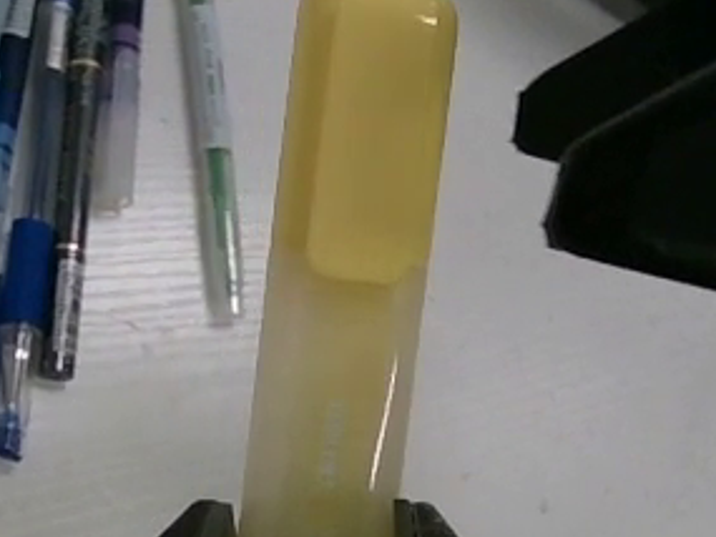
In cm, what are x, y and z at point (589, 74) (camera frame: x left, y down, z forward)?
(-4.0, -3.3, 17.6)

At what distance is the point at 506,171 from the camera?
380 mm

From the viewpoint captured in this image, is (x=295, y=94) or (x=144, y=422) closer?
(x=295, y=94)

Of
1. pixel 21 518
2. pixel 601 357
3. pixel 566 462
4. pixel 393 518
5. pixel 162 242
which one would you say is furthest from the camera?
pixel 601 357

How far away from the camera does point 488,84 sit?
1.278 feet

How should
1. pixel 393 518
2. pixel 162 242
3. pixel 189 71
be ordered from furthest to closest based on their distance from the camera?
pixel 189 71 → pixel 162 242 → pixel 393 518

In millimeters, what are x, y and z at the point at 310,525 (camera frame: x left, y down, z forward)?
(7, 37, 137)

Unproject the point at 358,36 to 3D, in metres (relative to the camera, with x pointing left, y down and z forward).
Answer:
(0.000, -0.031, 0.141)

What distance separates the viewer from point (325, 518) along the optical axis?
13.7 cm

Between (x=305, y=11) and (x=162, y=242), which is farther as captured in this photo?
(x=162, y=242)

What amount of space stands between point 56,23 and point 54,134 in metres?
0.034

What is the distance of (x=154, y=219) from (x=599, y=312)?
179 mm

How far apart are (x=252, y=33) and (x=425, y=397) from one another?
0.133 metres

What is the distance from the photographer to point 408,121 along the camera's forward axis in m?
0.142

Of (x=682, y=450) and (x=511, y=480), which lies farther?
(x=682, y=450)

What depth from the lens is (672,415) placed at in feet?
1.269

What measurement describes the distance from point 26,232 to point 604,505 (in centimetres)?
22.1

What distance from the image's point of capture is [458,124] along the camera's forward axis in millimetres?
375

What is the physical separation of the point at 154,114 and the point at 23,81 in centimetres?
4.1

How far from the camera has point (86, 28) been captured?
0.296m

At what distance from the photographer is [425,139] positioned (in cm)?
14.3

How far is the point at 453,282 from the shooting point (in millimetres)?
349

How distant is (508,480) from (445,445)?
1.10 inches
